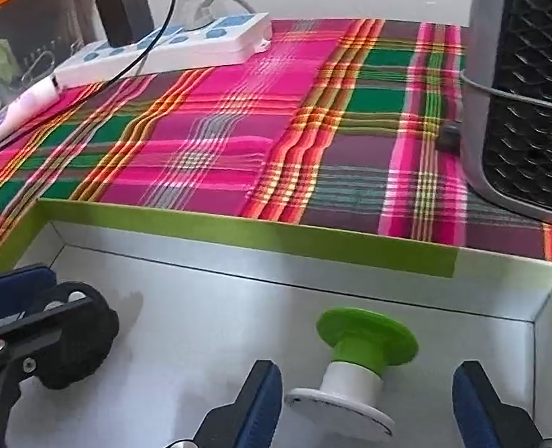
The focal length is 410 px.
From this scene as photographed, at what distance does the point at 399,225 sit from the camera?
0.178 m

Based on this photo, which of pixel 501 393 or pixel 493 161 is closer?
pixel 501 393

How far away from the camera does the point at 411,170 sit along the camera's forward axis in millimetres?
198

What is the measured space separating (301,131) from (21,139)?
11.62 inches

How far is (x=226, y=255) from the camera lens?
166 mm

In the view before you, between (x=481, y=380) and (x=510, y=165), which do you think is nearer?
(x=481, y=380)

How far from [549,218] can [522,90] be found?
0.061m

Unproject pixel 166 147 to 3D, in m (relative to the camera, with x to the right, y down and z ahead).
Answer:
(-0.073, -0.050, 0.262)

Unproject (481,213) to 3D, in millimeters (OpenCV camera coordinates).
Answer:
(92, -6, 169)

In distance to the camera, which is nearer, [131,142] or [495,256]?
[495,256]

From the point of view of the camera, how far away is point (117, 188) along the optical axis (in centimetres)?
24.2

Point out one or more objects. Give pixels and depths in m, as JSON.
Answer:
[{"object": "spool", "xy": [360, 367], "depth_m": 0.107}]

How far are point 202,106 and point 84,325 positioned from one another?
0.195m

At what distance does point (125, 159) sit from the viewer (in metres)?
0.264

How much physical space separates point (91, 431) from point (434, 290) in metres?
0.142

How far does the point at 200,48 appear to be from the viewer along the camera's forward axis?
34.2 centimetres

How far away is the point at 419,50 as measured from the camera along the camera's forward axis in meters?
0.314

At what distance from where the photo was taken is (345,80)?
0.289 m
